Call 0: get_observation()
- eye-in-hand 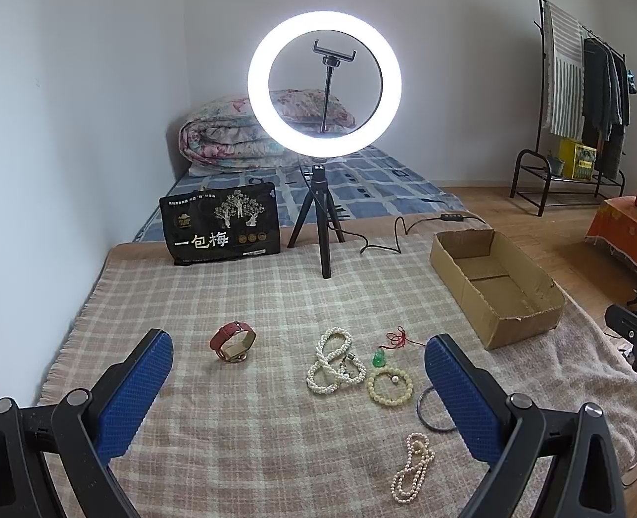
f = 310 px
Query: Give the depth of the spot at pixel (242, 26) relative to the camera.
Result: approx. 1.256m
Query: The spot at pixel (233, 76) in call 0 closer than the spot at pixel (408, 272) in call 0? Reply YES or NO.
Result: NO
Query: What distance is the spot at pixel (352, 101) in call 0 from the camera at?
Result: approx. 1.608m
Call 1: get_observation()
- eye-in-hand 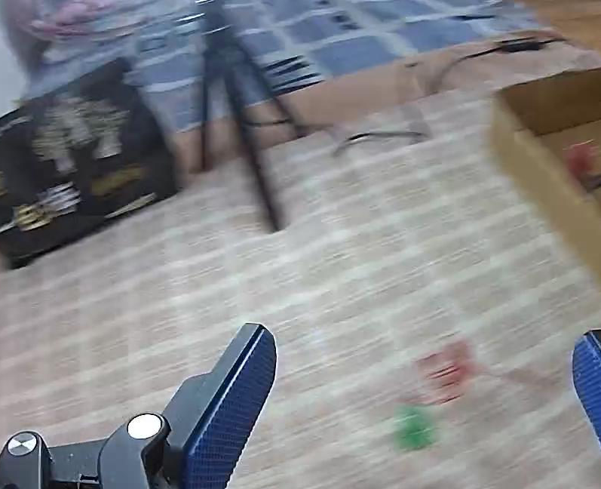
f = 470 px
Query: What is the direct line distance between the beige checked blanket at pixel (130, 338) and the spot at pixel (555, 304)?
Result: approx. 0.326m
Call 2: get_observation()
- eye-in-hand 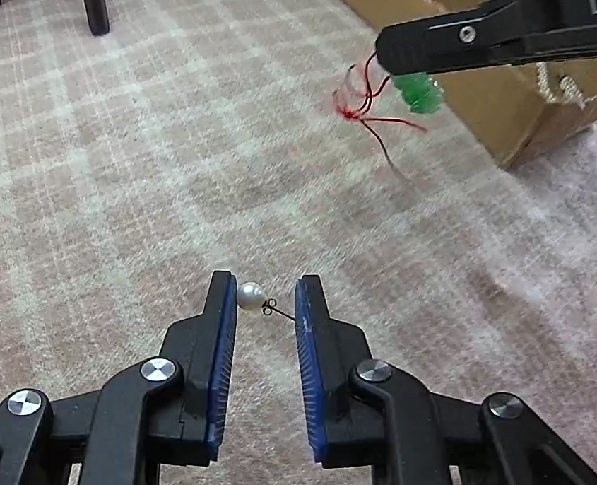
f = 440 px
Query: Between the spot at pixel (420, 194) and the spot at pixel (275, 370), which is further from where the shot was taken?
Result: the spot at pixel (420, 194)
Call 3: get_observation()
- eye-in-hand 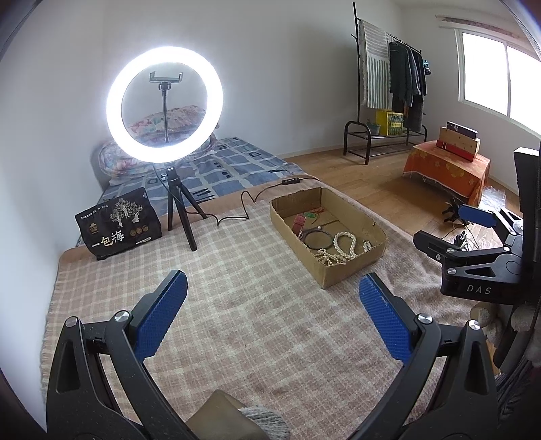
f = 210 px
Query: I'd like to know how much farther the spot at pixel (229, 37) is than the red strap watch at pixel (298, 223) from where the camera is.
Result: approx. 0.762m
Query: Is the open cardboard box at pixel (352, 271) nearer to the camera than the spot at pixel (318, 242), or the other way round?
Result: the open cardboard box at pixel (352, 271)
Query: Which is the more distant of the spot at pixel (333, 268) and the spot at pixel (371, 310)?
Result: the spot at pixel (333, 268)
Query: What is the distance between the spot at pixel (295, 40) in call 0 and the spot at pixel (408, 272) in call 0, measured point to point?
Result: approx. 0.462m
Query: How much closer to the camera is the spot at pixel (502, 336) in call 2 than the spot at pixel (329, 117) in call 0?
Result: 0.926m
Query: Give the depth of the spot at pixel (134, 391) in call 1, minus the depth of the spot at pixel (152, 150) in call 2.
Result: 0.094m
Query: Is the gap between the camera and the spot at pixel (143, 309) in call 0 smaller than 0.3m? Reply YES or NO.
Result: NO
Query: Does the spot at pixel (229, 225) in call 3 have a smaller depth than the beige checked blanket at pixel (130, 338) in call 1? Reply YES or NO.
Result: NO
